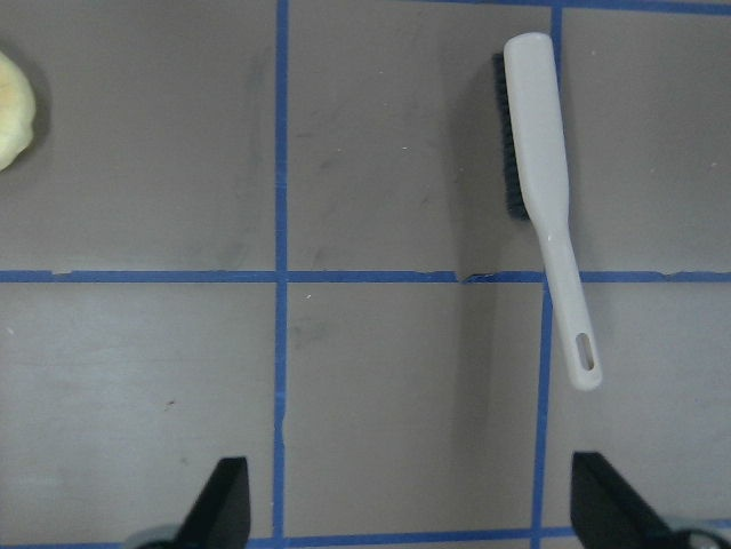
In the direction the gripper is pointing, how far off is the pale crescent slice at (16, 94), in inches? ~10.4 inches
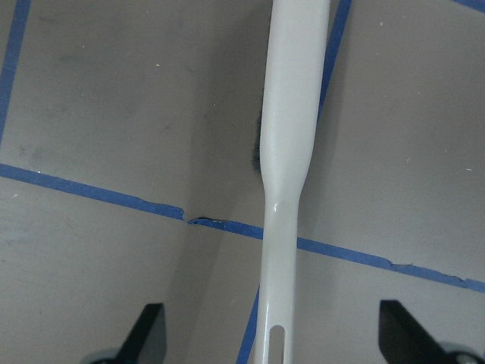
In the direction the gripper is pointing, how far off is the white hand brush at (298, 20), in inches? ~3.4 inches
